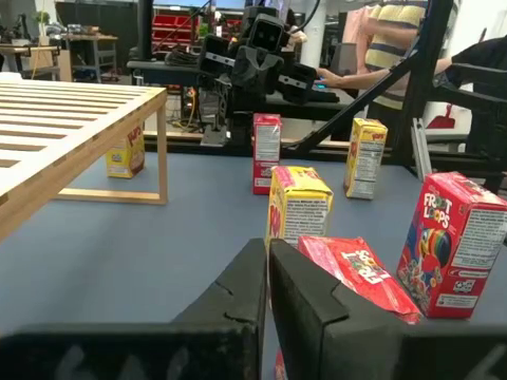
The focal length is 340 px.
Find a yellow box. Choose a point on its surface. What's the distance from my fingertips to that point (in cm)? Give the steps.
Where the fingertips would meet: pixel (268, 253), depth ~ 11.0 cm
Yellow box: pixel (368, 132), depth ~ 53.1 cm
Ahead = object depth - fingertip depth = 53.1 - 11.0 = 42.1 cm
Right of the fingertips ~ 19.5 cm
Down from the fingertips ~ -11.4 cm
Distance = sqrt(ahead**2 + right**2 + down**2) = sqrt(42.1**2 + 19.5**2 + (-11.4)**2) = 47.8 cm
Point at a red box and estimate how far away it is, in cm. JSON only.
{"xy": [462, 220], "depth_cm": 28.8}
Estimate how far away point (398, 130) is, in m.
0.739
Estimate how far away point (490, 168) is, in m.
0.761
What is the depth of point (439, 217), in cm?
31.7
